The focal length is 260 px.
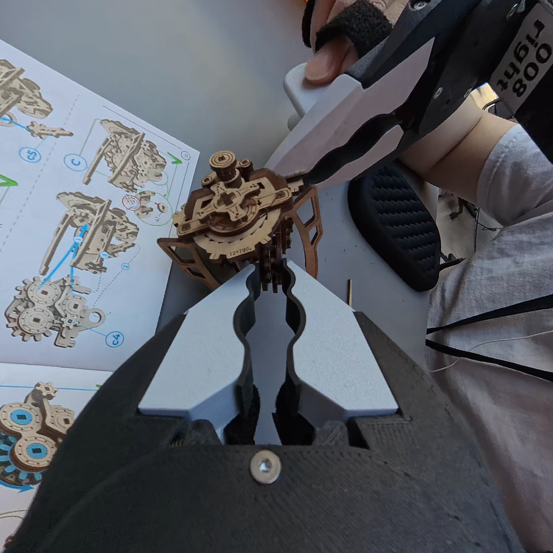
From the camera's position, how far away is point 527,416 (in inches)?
9.25

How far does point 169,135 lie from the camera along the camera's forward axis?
17.9 centimetres

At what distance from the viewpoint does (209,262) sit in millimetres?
147

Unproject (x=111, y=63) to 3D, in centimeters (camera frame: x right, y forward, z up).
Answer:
(-10.4, 16.7, 13.3)

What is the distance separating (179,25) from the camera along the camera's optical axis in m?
0.207

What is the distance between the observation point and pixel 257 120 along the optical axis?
0.772 feet

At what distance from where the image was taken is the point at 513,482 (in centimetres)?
22.9

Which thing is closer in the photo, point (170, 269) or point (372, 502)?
point (372, 502)

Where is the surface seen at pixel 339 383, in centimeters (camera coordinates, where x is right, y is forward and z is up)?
(1.7, 6.9, -2.9)

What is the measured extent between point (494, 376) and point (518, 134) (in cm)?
29.2

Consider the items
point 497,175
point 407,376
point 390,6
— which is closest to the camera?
point 407,376

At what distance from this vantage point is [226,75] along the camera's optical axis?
22.5 cm

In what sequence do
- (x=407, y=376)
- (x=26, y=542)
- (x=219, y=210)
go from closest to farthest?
(x=26, y=542)
(x=407, y=376)
(x=219, y=210)

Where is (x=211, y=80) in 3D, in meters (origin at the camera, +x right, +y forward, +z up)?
(-0.053, 0.214, 0.156)

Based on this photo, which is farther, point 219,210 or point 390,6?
point 390,6

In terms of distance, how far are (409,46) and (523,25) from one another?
3.18 inches

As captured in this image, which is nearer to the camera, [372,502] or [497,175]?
[372,502]

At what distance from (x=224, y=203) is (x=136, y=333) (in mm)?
85

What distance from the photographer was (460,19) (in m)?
0.126

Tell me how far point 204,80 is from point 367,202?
0.186m

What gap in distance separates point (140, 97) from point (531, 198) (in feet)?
1.397

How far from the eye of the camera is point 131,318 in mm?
138

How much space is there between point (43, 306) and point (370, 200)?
28.4 centimetres
